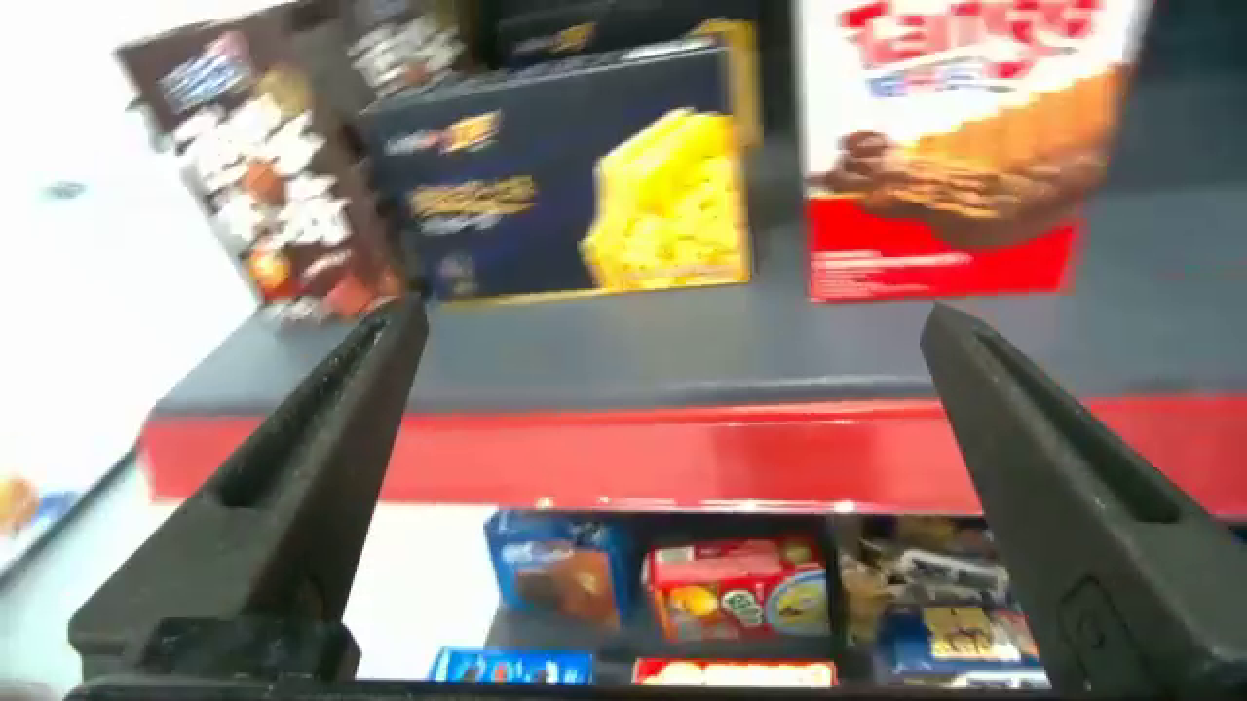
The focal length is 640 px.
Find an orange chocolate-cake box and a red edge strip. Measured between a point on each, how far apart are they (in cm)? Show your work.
Orange chocolate-cake box: pixel (963, 90), depth ≈ 21.0 cm
Red edge strip: pixel (832, 456), depth ≈ 23.3 cm
Difference in the image plane ≈ 12.9 cm
Depth difference = 23.3 - 21.0 = 2.3 cm
Straight-line distance = √(difference in the image plane² + depth difference²) = √(12.9² + 2.3²) = 13.1 cm
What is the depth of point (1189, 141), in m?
0.329
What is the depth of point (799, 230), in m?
0.324
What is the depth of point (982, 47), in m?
0.201
